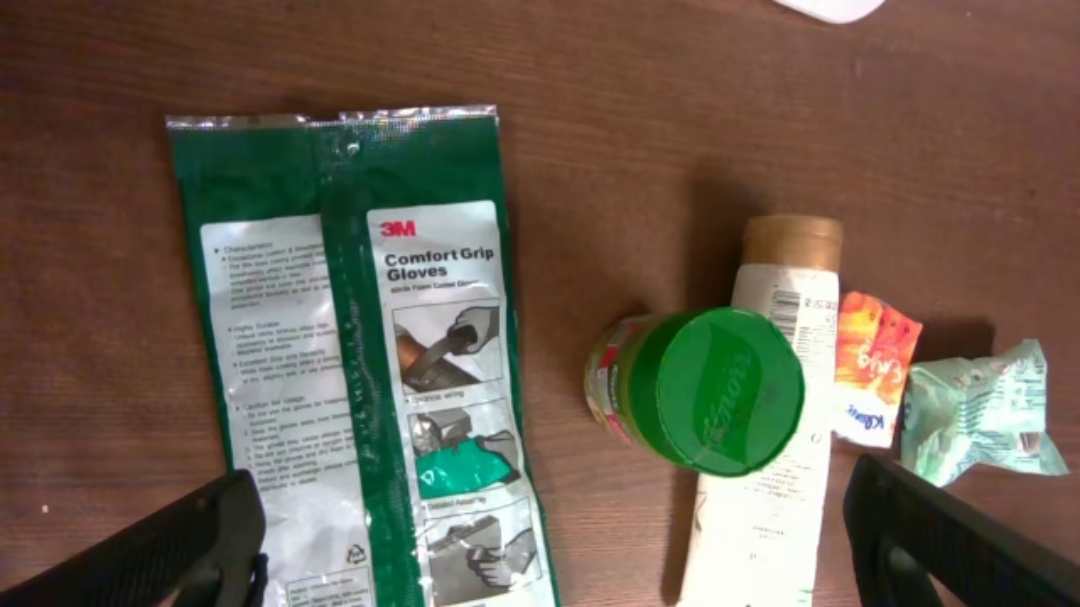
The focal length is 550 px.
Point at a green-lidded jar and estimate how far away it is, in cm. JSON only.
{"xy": [692, 371], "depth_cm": 20.8}
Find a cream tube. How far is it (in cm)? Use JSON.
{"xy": [751, 564], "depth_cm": 27.5}
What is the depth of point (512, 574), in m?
0.249
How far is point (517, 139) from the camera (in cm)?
28.7
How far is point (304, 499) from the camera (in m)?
0.237
